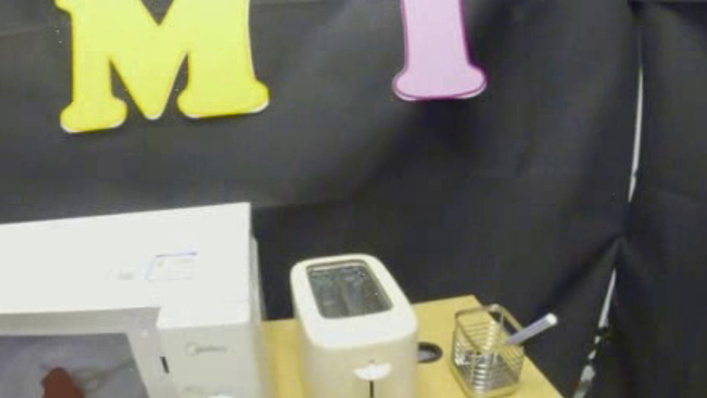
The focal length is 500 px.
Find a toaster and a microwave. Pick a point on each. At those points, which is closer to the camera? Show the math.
Toaster: pixel (359, 322), depth ≈ 54.0 cm
Microwave: pixel (110, 301), depth ≈ 42.1 cm
Depths: 42.1 < 54.0
Answer: microwave
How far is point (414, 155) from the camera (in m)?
0.893
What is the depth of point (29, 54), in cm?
70.0
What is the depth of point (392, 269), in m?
0.955
